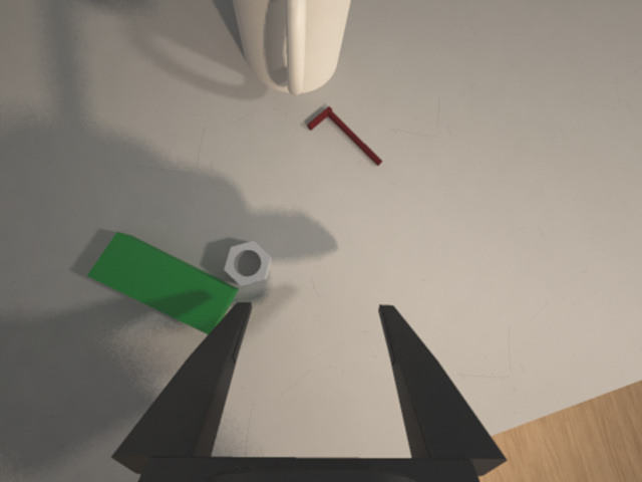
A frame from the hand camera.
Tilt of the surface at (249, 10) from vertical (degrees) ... 0 degrees
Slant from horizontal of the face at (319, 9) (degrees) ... 90 degrees
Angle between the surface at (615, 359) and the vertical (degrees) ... 90 degrees
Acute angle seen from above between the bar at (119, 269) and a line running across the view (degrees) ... 26 degrees
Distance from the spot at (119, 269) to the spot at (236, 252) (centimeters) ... 7 centimeters
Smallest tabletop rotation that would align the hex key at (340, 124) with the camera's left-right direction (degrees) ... 45 degrees
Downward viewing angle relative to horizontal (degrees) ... 79 degrees
